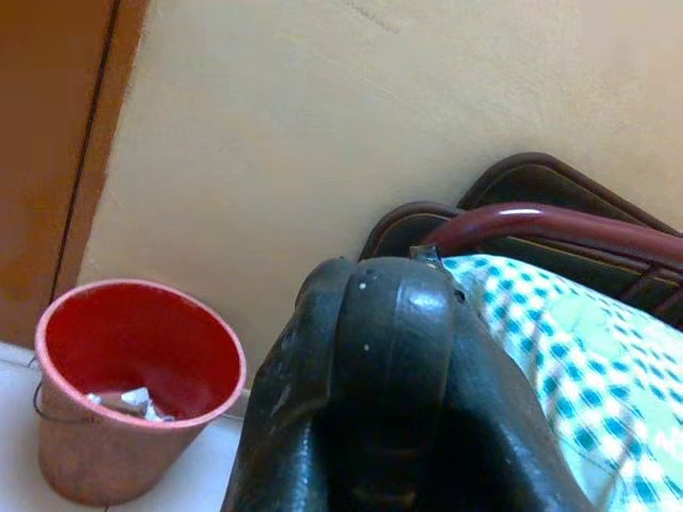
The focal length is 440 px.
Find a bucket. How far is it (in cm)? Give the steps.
Position in the image: (83, 450)
Edges: (44, 313), (184, 448)
Span in pixels = sqrt((184 - 44)^2 + (448 - 313)^2) = 194 px
Real span: about 28.3 cm
Depth = focal length * real span / span in pixels = 440 * 28.3 / 194 = 64.2 cm
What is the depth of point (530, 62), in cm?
62.0
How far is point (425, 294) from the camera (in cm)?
6.3
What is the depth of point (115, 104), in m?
0.62
